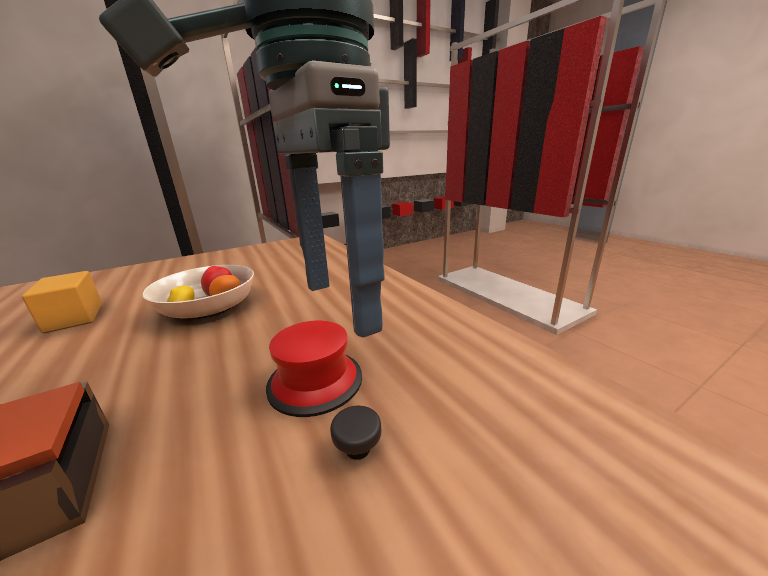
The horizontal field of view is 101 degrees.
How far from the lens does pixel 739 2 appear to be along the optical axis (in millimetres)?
2698

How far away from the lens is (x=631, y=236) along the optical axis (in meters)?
3.773

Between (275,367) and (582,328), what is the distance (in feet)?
6.888

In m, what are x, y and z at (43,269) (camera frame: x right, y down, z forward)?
(-2.522, -0.137, 2.343)

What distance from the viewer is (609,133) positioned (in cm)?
179.0

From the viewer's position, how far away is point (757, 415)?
131.2 cm

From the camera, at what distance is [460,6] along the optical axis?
10.011 ft

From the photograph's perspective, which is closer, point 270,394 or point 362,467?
point 362,467

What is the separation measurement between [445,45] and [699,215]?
10.234 feet

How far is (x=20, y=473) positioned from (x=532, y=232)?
15.157ft

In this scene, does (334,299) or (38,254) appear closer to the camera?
(334,299)

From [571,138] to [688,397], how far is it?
131.5cm

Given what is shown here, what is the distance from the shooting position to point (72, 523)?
0.758ft

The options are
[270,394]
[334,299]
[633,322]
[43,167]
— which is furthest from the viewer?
[43,167]

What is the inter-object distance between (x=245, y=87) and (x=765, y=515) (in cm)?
267.2

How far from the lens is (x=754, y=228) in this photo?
2929 mm

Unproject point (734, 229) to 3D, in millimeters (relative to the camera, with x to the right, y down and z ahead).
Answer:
(3367, -562, 3039)

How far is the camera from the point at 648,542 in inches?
8.27

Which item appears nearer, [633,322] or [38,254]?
[633,322]

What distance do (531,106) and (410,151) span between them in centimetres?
186.3

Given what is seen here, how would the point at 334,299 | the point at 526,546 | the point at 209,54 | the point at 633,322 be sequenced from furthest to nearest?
the point at 209,54
the point at 633,322
the point at 334,299
the point at 526,546

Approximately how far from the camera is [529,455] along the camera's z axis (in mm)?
272

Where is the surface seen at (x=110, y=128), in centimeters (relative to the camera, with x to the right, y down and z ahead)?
(-197.8, -115.4, 228.8)
